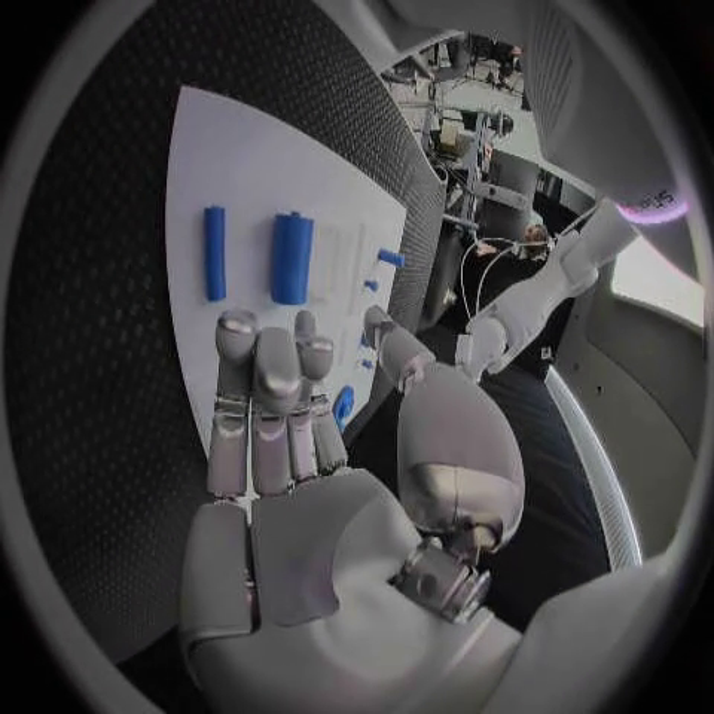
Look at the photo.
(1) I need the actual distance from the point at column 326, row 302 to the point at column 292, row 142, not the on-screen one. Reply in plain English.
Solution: The Euclidean distance from the point at column 326, row 302 to the point at column 292, row 142 measures 14.9 cm.
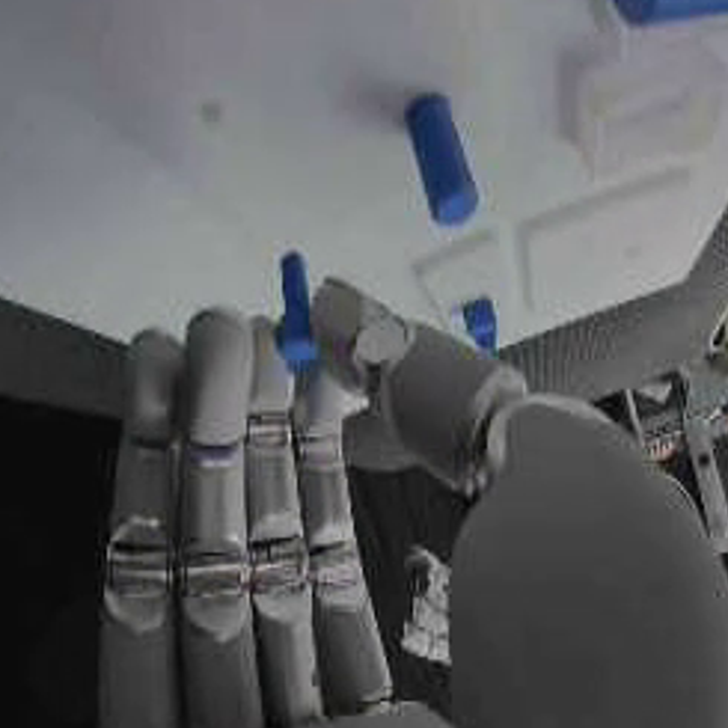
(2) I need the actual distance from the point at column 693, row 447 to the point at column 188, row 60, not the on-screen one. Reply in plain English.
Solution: The Euclidean distance from the point at column 693, row 447 to the point at column 188, row 60 measures 139.0 cm.
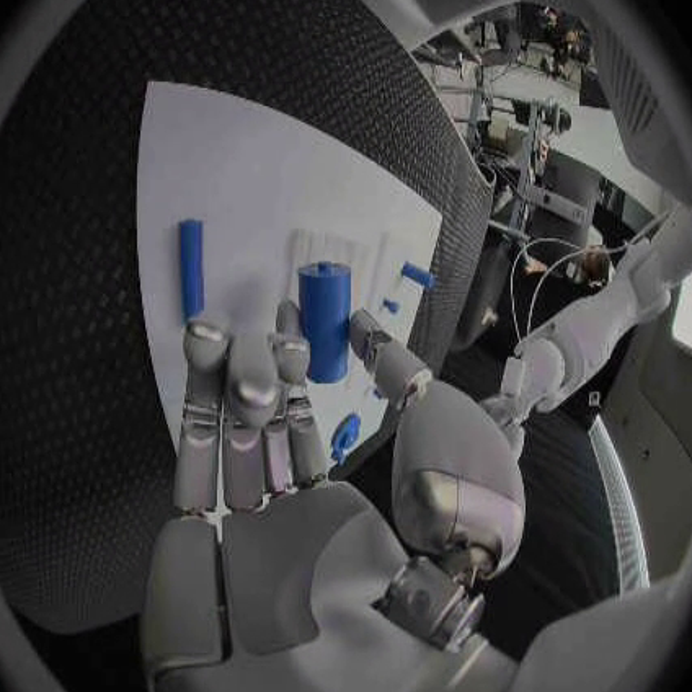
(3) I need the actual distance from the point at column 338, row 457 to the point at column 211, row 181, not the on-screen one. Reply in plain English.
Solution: The Euclidean distance from the point at column 338, row 457 to the point at column 211, row 181 measures 34.6 cm.
